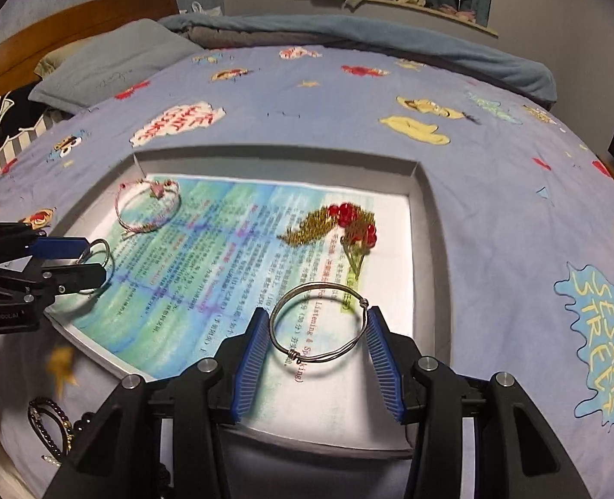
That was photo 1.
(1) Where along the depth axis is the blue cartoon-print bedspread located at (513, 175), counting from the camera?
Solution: 24.7cm, roughly.
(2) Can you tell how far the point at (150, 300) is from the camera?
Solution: Roughly 15.0cm.
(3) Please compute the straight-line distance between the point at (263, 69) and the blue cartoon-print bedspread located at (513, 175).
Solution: That's roughly 60.3cm.
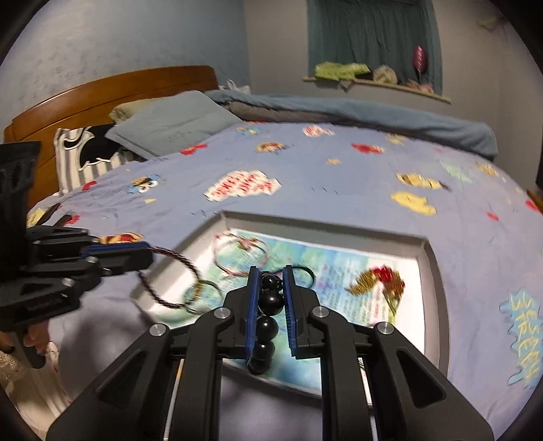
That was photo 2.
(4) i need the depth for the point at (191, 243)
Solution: I'd say 26.5cm.
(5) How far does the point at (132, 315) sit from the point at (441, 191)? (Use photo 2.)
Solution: Around 61.7cm, point to point.
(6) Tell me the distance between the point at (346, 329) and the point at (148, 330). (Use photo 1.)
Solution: Looks like 11.7cm.
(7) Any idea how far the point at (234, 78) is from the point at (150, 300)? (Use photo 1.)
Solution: Somewhere around 57.4cm.
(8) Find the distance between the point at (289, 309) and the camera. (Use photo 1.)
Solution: 14.5cm from the camera.
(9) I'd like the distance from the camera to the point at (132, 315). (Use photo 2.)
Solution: It's about 19.1cm away.
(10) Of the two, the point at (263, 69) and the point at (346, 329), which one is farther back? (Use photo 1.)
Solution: The more distant is the point at (263, 69).
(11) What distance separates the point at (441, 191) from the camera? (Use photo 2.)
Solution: It's 36.1cm away.
